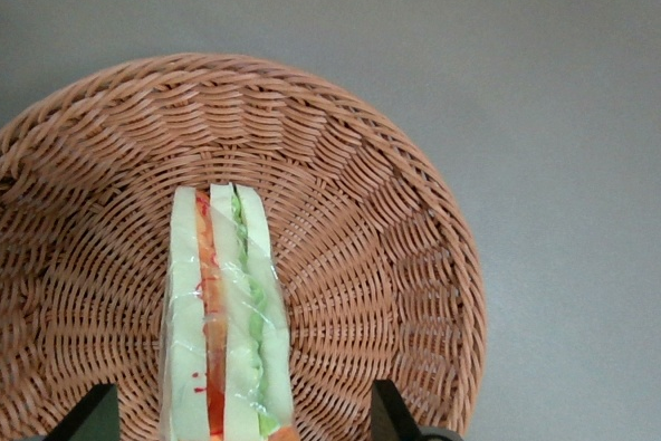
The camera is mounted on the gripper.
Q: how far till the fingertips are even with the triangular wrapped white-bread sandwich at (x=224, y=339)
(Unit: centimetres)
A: The forward offset of the triangular wrapped white-bread sandwich at (x=224, y=339) from the gripper's fingertips along the approach axis is 0.9 cm.
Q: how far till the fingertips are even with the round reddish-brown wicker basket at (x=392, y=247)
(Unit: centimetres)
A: The forward offset of the round reddish-brown wicker basket at (x=392, y=247) from the gripper's fingertips along the approach axis is 10.7 cm.
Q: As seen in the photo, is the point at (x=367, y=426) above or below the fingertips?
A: In the photo, the point at (x=367, y=426) is below the fingertips.
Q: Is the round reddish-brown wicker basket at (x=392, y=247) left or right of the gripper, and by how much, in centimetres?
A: Taken left-right from the claw, the round reddish-brown wicker basket at (x=392, y=247) is located 6.5 cm to the right.
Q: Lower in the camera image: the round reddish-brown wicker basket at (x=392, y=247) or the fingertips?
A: In the camera image, the fingertips appear lower than the round reddish-brown wicker basket at (x=392, y=247).
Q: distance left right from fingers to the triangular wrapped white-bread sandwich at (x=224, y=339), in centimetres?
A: The sideways correction needed to align the end effector with the triangular wrapped white-bread sandwich at (x=224, y=339) is 2.0 cm to the left.
